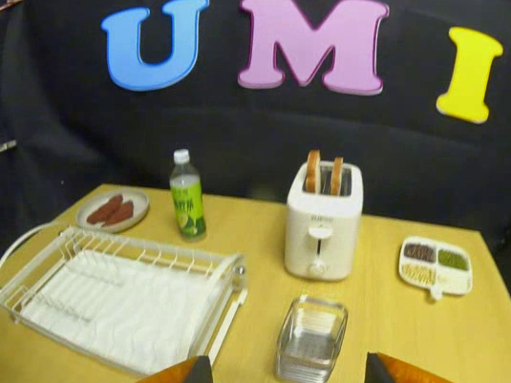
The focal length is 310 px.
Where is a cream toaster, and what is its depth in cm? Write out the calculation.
Pixel: (323, 213)
Edges: (288, 217), (359, 220)
Size in pixels = sqrt((359 - 288)**2 + (220 - 217)**2) = 71 px
Actual size ~ 11.4 cm
Depth = focal length * actual size / size in pixels = 310 * 11.4 / 71 = 49.8 cm
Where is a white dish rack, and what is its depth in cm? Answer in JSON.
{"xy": [123, 296], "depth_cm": 48.8}
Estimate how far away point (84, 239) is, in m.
0.585
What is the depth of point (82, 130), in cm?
77.5
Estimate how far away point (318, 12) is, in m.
0.541
